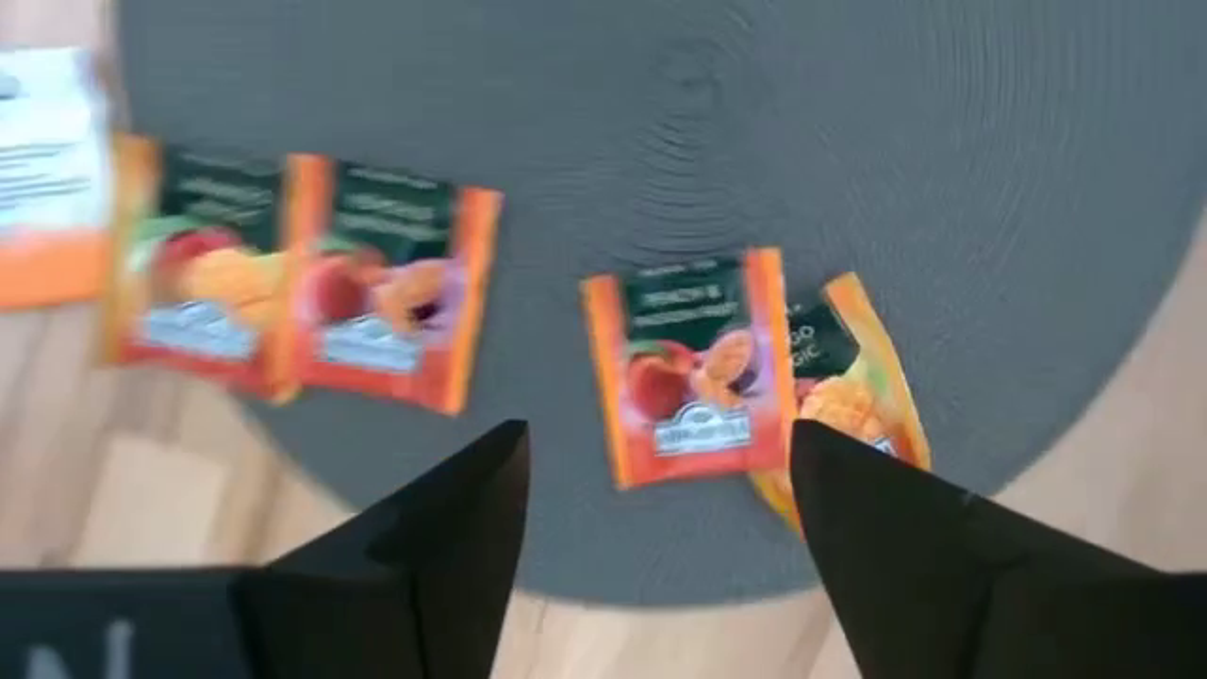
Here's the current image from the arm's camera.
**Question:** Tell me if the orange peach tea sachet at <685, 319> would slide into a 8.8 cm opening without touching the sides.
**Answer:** yes

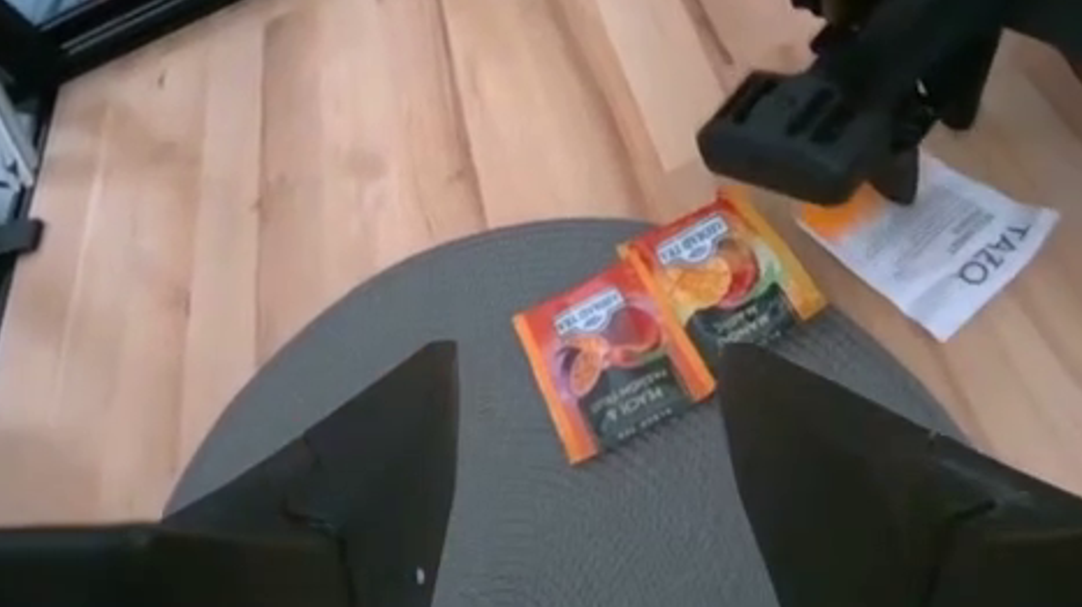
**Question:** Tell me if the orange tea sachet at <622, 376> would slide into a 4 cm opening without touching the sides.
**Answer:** no

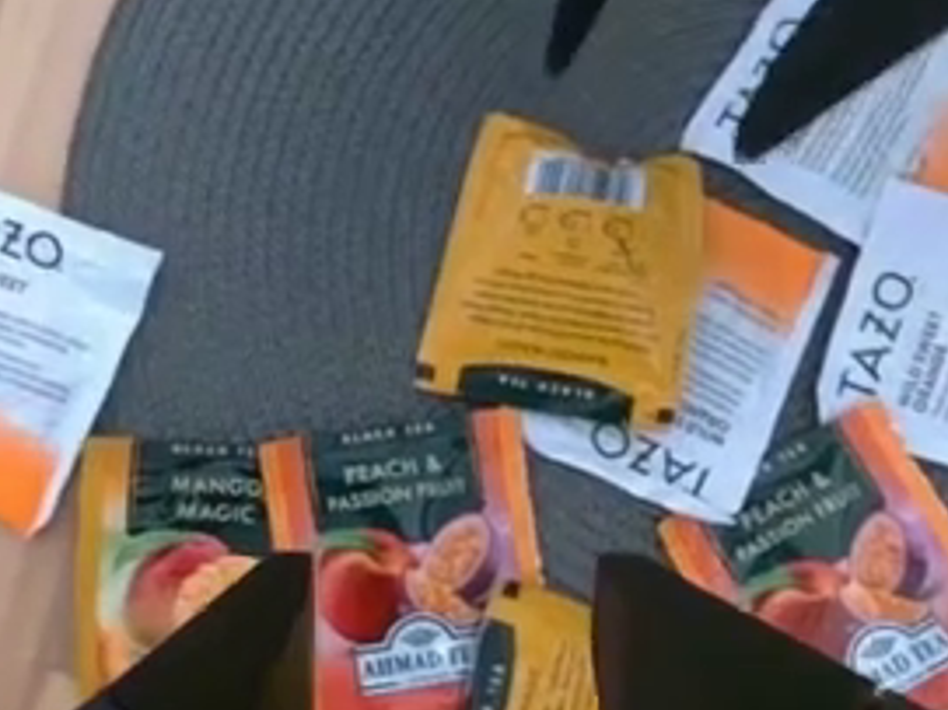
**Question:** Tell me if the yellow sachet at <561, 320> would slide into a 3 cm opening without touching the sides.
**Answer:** no

